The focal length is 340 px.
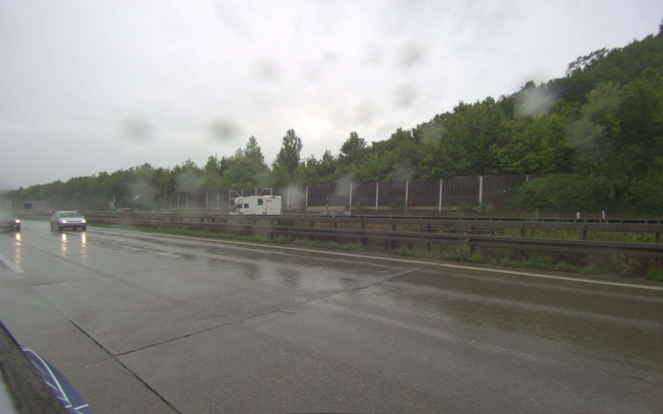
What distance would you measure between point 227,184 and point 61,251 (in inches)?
2173

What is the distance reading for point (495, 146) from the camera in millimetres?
33415

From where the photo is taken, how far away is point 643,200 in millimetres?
25711

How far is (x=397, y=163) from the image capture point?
4017 centimetres

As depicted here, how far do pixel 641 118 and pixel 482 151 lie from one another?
12027 mm

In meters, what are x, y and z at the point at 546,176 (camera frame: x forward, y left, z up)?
(32.04, -20.46, 2.67)

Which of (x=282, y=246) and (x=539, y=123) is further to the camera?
(x=539, y=123)

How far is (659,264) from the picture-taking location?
727 centimetres

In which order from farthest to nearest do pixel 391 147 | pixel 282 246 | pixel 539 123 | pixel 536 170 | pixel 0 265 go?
pixel 391 147 → pixel 536 170 → pixel 539 123 → pixel 282 246 → pixel 0 265

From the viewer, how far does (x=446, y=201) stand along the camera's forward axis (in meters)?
35.9

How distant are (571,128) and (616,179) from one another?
309 inches

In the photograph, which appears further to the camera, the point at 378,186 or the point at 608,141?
the point at 378,186

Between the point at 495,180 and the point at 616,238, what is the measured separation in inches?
1091

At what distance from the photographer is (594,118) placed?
31119 millimetres

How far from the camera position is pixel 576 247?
813 cm

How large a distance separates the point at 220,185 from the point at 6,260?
203ft

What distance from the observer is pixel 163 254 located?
11.3m

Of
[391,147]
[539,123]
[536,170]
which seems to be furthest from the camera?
[391,147]

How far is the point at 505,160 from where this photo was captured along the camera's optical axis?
31985mm

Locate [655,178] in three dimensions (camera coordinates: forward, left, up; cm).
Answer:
(2559, -2445, 200)

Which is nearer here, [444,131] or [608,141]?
[608,141]

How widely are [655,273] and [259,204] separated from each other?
32164mm

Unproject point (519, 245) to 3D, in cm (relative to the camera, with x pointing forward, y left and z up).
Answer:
(899, -504, -99)
